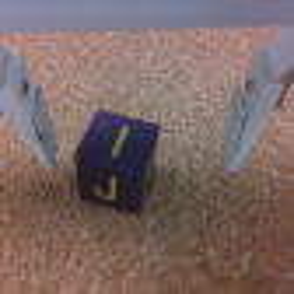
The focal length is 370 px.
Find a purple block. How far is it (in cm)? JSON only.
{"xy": [124, 159], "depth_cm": 16.2}
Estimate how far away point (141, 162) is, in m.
0.162
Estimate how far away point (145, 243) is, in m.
0.185
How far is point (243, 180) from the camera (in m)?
0.215
